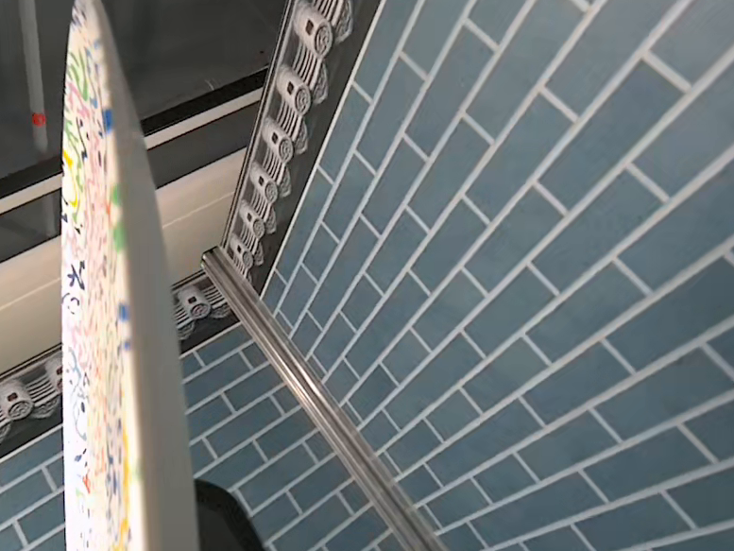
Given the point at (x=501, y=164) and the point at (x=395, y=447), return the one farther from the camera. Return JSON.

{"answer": "point at (x=395, y=447)"}

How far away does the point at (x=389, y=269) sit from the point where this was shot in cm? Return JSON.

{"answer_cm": 75.5}

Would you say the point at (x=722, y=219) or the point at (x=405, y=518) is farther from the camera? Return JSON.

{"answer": "point at (x=405, y=518)"}

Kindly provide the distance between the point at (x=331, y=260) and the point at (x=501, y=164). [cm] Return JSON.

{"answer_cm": 27.0}

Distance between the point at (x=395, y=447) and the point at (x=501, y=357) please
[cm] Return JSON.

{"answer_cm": 25.6}

